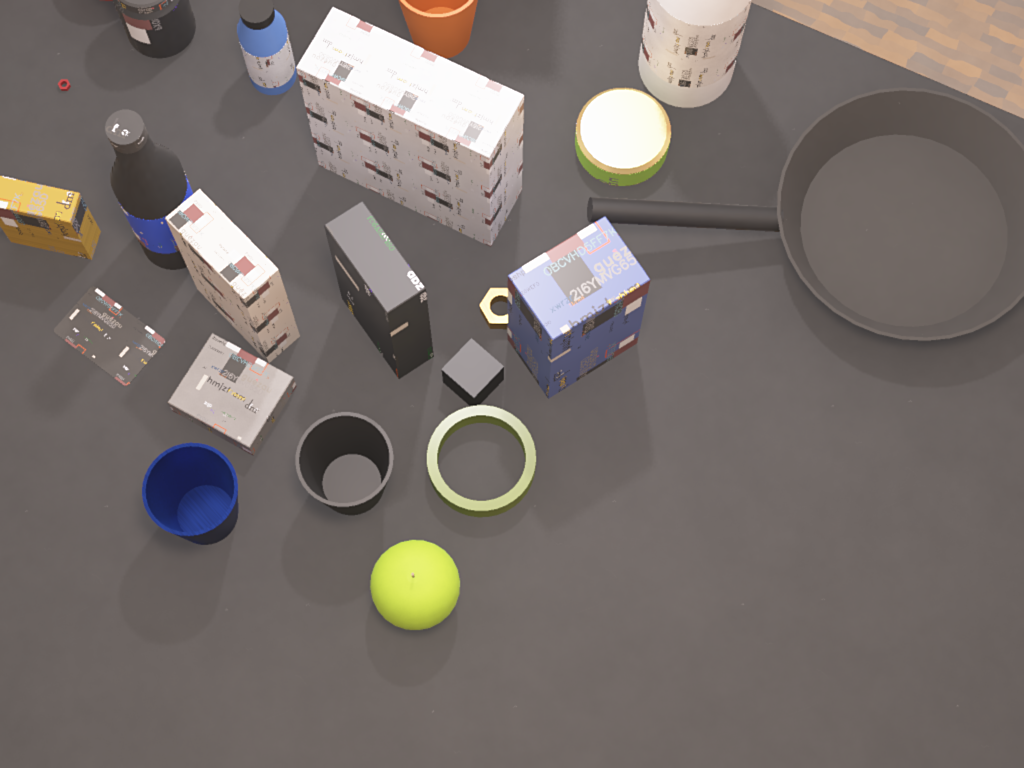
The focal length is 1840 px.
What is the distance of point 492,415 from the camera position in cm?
158.1

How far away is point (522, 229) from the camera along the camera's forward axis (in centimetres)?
165.9

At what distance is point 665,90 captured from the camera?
5.497 feet

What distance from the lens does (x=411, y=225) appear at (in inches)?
65.33

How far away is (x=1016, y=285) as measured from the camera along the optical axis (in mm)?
1609

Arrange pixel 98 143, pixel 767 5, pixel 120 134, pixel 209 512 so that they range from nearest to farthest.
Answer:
pixel 120 134, pixel 209 512, pixel 98 143, pixel 767 5

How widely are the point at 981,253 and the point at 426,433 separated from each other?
521 millimetres

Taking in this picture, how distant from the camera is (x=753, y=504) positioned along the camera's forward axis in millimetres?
1583

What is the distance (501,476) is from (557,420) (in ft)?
0.230

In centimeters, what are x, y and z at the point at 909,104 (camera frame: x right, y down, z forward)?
(35.8, -25.2, 166.1)

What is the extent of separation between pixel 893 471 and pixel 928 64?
97.6cm

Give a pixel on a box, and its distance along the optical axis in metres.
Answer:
[413,126], 1.487 metres

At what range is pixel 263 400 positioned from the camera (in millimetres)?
1580

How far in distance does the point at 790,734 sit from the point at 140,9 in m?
0.838

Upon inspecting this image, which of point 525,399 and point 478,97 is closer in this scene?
point 478,97

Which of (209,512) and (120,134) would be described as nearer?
(120,134)

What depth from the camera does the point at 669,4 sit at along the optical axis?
1.538 metres

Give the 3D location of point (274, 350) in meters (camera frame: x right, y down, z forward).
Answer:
(-0.207, -0.029, 1.605)

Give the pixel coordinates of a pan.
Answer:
(888, 213)
